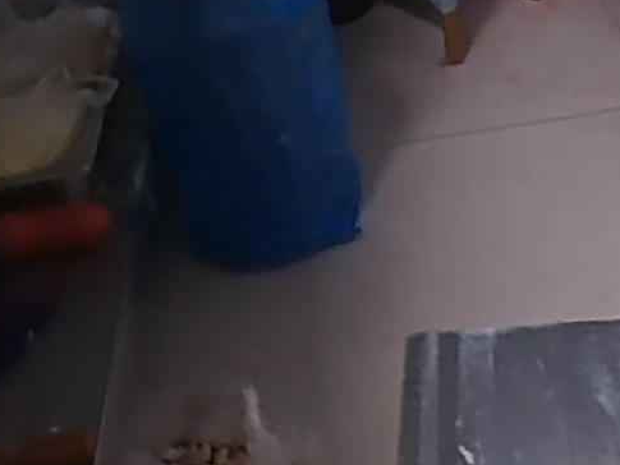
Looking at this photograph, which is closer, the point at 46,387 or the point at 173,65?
the point at 46,387

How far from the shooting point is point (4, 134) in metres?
1.092

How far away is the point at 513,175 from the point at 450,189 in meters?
0.097

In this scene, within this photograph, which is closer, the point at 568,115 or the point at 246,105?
the point at 246,105

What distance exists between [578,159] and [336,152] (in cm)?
38.8

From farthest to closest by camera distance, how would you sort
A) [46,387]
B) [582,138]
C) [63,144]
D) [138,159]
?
[582,138] → [138,159] → [63,144] → [46,387]

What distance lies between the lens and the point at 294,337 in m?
1.099

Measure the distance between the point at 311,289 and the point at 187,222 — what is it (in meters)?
0.177

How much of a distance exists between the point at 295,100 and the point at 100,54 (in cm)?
30.3

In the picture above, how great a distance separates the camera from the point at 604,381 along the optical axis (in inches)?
8.34

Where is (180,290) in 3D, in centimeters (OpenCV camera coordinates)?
(-15.0, 6.7, 111.3)

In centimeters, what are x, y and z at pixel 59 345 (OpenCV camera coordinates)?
(-25.1, 11.3, 97.0)

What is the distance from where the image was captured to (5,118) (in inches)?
42.93

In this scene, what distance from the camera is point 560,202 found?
1.306 m

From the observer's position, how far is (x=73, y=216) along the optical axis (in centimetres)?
105.3

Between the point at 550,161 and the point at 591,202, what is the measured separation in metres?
0.092

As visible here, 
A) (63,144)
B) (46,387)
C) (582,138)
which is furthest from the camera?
(582,138)

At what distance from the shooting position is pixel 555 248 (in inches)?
49.98

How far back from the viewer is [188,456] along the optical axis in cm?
100.7

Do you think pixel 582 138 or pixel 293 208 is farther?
pixel 582 138

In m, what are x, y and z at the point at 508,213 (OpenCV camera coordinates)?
(0.280, -0.026, 1.299)

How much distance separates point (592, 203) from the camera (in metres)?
1.302

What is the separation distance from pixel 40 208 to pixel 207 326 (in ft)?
0.739
